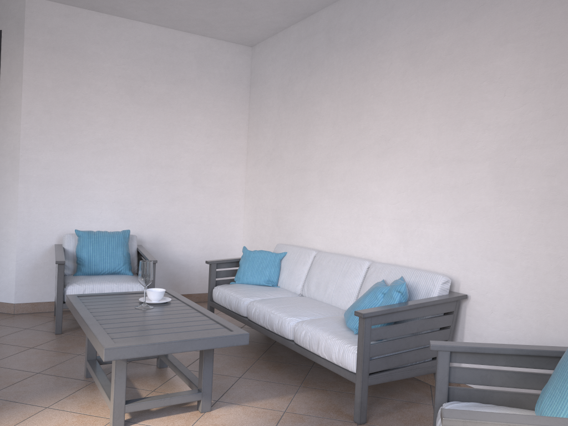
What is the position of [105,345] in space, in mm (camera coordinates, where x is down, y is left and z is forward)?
(589, 791, 2182)

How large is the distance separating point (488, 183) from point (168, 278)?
11.5 ft

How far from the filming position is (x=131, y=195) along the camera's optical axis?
500 centimetres

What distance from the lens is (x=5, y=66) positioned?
177 inches

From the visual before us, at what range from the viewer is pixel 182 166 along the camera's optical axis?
526 centimetres

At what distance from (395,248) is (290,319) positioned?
926 millimetres

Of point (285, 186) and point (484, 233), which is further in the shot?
point (285, 186)

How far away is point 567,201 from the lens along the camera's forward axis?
98.2 inches

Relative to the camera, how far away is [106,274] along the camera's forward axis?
442 centimetres

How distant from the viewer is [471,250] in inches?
117

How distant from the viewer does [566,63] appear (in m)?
2.52

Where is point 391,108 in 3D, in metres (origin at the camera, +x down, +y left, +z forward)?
(-0.76, -0.79, 3.61)

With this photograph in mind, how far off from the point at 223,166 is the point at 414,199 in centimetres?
267

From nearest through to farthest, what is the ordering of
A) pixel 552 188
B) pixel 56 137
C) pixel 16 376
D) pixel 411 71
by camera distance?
pixel 552 188 → pixel 16 376 → pixel 411 71 → pixel 56 137

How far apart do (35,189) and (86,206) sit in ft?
1.53

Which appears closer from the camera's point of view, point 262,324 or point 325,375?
point 325,375

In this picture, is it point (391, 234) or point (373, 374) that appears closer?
point (373, 374)

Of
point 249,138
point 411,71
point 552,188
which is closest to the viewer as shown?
point 552,188

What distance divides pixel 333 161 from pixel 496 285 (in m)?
1.81

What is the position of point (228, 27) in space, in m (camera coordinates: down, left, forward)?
(-1.89, 0.57, 5.01)

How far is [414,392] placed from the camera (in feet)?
10.1

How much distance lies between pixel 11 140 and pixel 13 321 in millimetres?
1630

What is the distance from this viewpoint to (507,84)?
281 cm
